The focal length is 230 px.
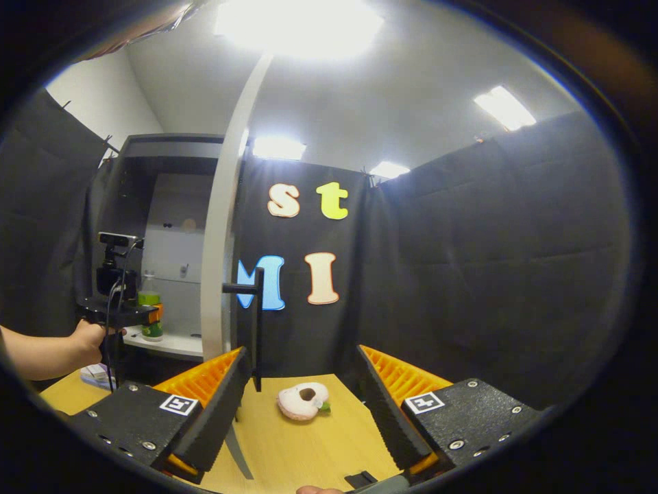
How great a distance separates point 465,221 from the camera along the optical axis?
74.1cm

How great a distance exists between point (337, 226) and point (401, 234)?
0.345 meters

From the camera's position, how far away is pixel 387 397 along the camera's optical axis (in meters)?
0.079

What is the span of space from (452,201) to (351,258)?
1.943 feet

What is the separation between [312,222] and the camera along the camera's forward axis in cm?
112.7

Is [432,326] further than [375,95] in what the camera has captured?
No

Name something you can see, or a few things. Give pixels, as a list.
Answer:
- cabinet door (221, 226)
- tabletop (300, 446)

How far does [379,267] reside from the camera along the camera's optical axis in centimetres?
107.0

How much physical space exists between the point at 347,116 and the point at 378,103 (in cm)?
41.8

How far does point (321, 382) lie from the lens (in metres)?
0.741

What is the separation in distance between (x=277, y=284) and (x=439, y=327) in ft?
2.438

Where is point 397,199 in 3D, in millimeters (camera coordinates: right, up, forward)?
(362, 279, 1075)

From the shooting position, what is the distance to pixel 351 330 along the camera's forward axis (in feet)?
3.352

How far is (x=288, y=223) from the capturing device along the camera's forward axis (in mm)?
1086

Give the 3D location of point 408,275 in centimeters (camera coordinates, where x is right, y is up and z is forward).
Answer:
(35.8, -14.1, 93.1)

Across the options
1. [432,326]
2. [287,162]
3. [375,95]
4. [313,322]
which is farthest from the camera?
[375,95]

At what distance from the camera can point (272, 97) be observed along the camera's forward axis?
1.797 metres

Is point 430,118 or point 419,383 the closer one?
point 419,383
